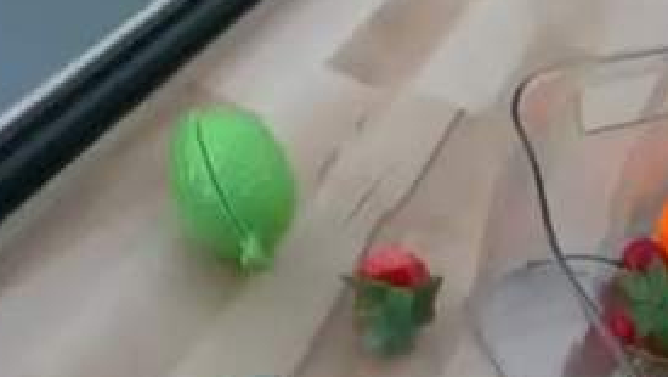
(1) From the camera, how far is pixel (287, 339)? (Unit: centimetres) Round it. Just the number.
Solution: 31
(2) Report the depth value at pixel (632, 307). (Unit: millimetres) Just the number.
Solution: 322
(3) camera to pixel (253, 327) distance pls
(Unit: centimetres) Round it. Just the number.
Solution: 31
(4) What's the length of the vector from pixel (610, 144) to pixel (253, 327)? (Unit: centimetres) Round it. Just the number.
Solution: 22
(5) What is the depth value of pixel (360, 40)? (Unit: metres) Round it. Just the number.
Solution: 0.45
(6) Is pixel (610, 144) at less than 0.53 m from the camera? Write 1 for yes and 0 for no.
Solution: 1
